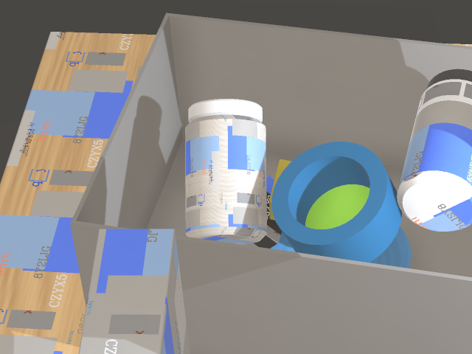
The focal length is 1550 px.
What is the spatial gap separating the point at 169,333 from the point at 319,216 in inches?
14.68

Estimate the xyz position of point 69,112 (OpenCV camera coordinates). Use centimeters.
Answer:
(-18.3, -7.1, 170.6)

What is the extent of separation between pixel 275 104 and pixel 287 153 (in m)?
0.067

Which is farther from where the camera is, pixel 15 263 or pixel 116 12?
pixel 116 12

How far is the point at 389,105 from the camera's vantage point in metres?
1.551

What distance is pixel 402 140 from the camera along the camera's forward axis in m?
1.579

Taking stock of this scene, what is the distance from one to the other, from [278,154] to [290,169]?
23.7 centimetres

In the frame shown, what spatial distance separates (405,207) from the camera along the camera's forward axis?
4.488ft

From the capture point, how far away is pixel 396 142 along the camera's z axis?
1.583 metres

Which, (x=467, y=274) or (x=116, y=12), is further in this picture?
(x=116, y=12)

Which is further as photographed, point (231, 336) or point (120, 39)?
point (120, 39)

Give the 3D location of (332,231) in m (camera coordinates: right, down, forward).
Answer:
(0.083, 0.048, 1.342)

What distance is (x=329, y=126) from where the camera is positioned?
159.1 centimetres

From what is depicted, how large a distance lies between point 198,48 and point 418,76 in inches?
8.82

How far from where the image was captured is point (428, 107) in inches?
55.43

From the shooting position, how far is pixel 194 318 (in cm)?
138.6

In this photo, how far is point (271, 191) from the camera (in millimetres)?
1439

